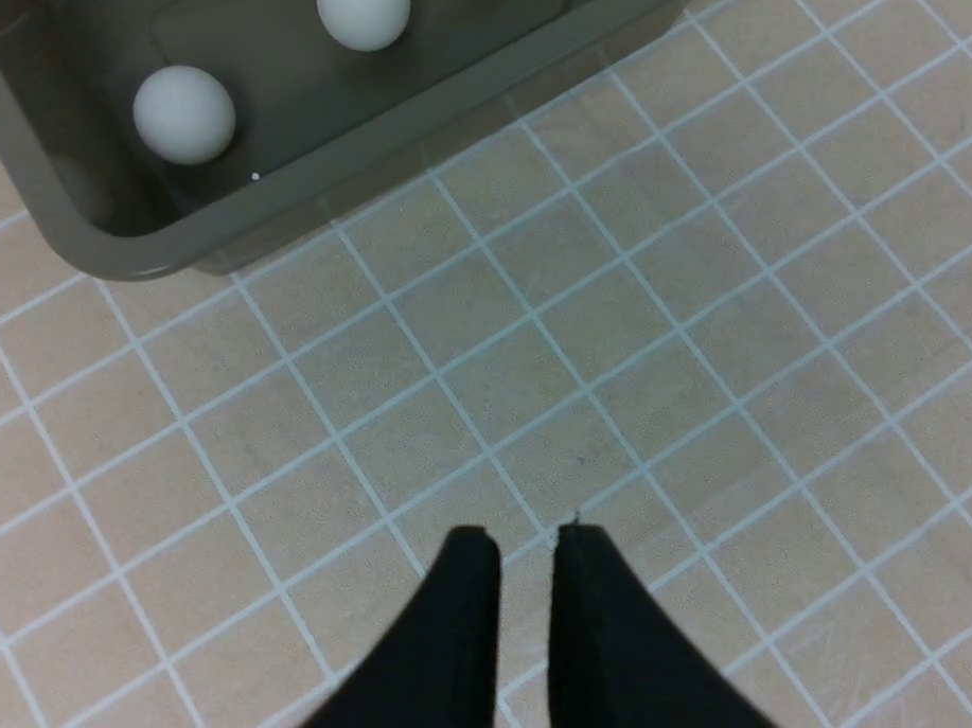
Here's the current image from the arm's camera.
open gripper how much for the white ball at (182, 104)? Give it in metres. Leave out the unit.
0.040

